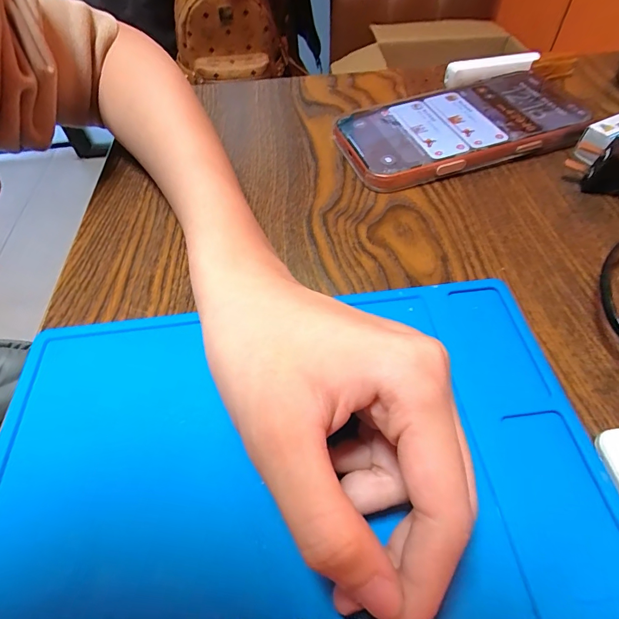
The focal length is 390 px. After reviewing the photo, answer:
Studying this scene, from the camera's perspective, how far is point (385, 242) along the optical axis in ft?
0.720

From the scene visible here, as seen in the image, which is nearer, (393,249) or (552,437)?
(552,437)

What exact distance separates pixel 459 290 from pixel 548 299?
4.3 cm

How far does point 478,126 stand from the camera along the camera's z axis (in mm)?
262

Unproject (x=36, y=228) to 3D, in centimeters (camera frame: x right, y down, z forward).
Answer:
(-125.1, -37.3, 179.8)

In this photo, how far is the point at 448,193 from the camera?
0.242 meters

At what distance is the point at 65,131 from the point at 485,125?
1848 millimetres

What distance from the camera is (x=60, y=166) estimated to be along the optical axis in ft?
5.588

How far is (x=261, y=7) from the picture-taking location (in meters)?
0.729

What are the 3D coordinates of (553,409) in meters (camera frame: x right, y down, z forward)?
(0.097, 0.040, 0.156)

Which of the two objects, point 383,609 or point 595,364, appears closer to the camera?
point 383,609

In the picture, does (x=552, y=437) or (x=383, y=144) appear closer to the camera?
(x=552, y=437)

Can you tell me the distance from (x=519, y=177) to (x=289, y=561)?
24.6 cm

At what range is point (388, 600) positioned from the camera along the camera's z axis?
3.98 inches

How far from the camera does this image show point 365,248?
217mm

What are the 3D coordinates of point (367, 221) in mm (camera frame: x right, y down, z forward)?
(34, -51, 230)

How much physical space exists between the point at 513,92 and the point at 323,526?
0.311m

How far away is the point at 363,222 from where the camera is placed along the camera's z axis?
0.229 meters

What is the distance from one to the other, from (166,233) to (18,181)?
78.21 inches

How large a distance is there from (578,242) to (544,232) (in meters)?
0.017

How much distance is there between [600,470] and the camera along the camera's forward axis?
141 millimetres

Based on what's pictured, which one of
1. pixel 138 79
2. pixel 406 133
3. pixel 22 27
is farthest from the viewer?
pixel 406 133

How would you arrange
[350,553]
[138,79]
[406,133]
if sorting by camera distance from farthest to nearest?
[406,133] > [138,79] > [350,553]
